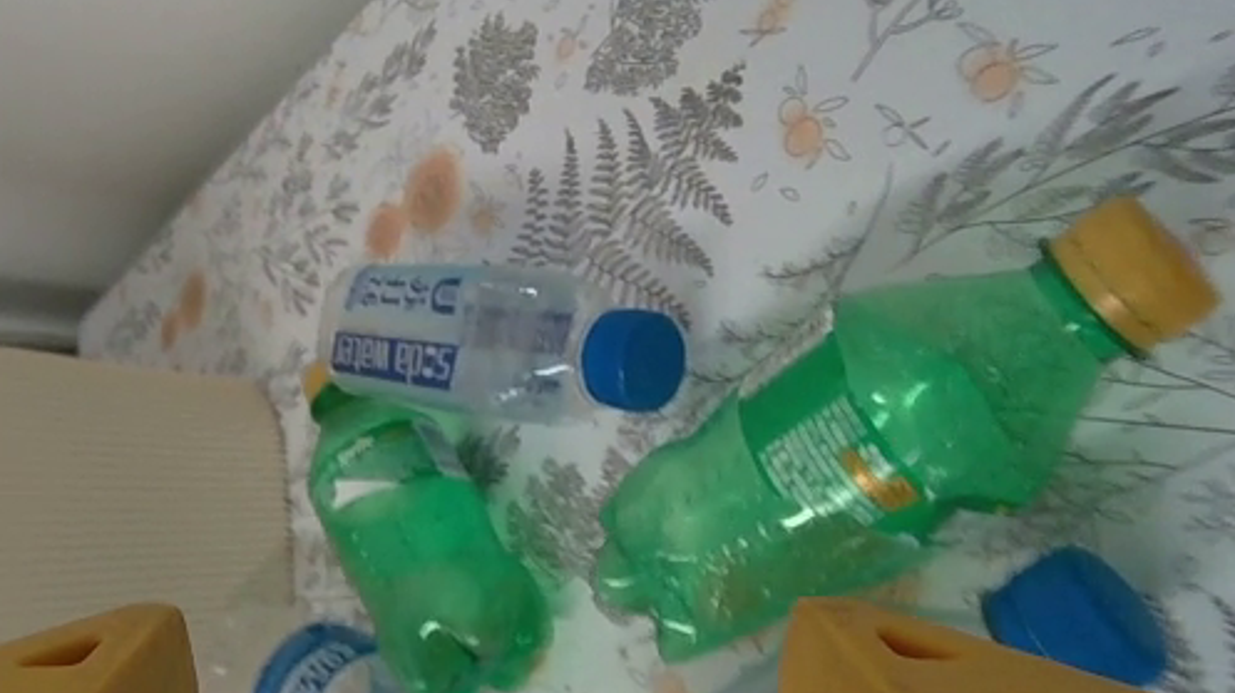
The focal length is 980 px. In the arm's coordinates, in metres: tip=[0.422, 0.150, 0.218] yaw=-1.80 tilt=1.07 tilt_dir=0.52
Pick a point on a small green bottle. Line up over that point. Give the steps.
Small green bottle: pixel (930, 398)
Where the gripper would land: (1186, 578)
Gap right in the image ≈ -0.025 m
Gap up in the image ≈ 0.038 m
Image right, in the arm's axes = (cos(yaw), sin(yaw)) = (cos(-1.80), sin(-1.80)) = (-0.227, -0.974)
Image up, in the arm's axes = (-sin(yaw), cos(yaw)) = (0.974, -0.227)
Move = gap right × image right + gap up × image up = -0.025 × (-0.227, -0.974) + 0.038 × (0.974, -0.227) = (0.043, 0.016) m
New position = tip + move = (0.422, 0.150) + (0.043, 0.016) = (0.465, 0.166) m
Length of the move = √(0.043² + 0.016²) = 0.046 m
Lined up to begin with (within 0.02 m)? 0.046 ≥ 0.02, so no
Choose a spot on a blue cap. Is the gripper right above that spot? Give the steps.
Blue cap: pixel (1067, 609)
Where the gripper would land: (1186, 578)
Gap right in the image ≈ -0.010 m
Gap up in the image ≈ -0.004 m
Image right, in the arm's axes = (cos(yaw), sin(yaw)) = (cos(-1.80), sin(-1.80)) = (-0.227, -0.974)
Image up, in the arm's axes = (-sin(yaw), cos(yaw)) = (0.974, -0.227)
Move = gap right × image right + gap up × image up = -0.010 × (-0.227, -0.974) + (-0.004) × (0.974, -0.227) = (-0.002, 0.011) m
New position = tip + move = (0.422, 0.150) + (-0.002, 0.011) = (0.420, 0.161) m
Length of the move = √((-0.002)² + 0.011²) = 0.011 m
Lined up (within 0.02 m)? 0.011 < 0.02, so yes
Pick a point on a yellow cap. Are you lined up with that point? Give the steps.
Yellow cap: pixel (1116, 254)
Where the gripper would land: (1186, 578)
Gap right in the image ≈ 0.011 m, ignoring height (the point only appears left of the landing spot because of the viewpoint)
Gap up in the image ≈ 0.064 m
Image right, in the arm's axes = (cos(yaw), sin(yaw)) = (cos(-1.80), sin(-1.80)) = (-0.227, -0.974)
Image up, in the arm's axes = (-sin(yaw), cos(yaw)) = (0.974, -0.227)
Move = gap right × image right + gap up × image up = 0.011 × (-0.227, -0.974) + 0.064 × (0.974, -0.227) = (0.060, -0.025) m
New position = tip + move = (0.422, 0.150) + (0.060, -0.025) = (0.482, 0.125) m
Length of the move = √(0.060² + (-0.025)²) = 0.065 m
Lined up (within 0.02 m)? 0.065 ≥ 0.02, so no
